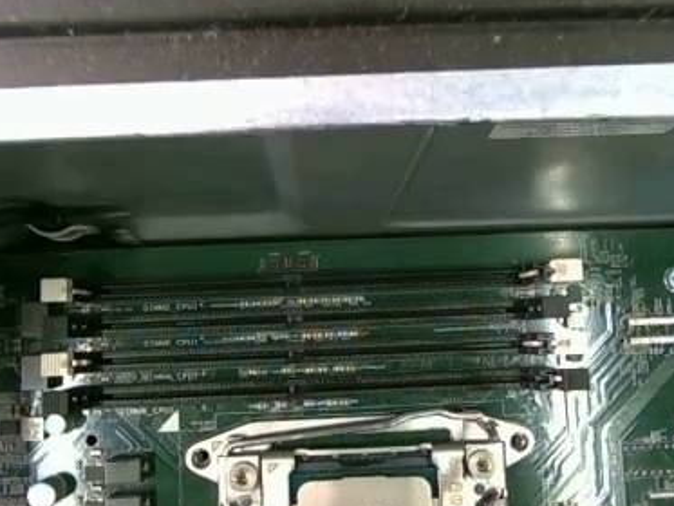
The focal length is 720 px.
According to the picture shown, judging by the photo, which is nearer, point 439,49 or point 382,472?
point 439,49

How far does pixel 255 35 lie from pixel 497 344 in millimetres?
161

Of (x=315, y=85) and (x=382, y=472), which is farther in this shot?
(x=382, y=472)

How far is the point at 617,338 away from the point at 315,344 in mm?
92

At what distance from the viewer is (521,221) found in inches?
8.11

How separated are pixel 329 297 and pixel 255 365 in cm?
3.0

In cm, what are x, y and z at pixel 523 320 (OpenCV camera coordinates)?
(5.5, 2.0, 21.3)

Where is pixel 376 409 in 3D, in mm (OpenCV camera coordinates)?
(12, 46, 210)

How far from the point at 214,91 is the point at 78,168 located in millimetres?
82

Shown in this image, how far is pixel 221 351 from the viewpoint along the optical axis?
21.1 centimetres

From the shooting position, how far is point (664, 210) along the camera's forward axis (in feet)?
0.65

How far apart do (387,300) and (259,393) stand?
0.153 feet

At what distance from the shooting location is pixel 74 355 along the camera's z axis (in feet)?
0.66

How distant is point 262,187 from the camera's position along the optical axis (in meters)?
0.15

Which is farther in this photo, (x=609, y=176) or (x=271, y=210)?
(x=271, y=210)

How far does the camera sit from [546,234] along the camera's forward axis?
0.717 feet

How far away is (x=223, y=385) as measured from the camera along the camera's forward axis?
211 mm

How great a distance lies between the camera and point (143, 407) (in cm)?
21.0

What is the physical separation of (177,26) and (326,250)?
150mm

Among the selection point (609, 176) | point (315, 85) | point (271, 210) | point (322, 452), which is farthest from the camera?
point (322, 452)

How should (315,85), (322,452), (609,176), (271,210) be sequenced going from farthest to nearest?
(322,452)
(271,210)
(609,176)
(315,85)

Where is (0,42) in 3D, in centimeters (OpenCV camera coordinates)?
(-3.2, -2.0, 6.8)

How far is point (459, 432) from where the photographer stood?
0.21 meters
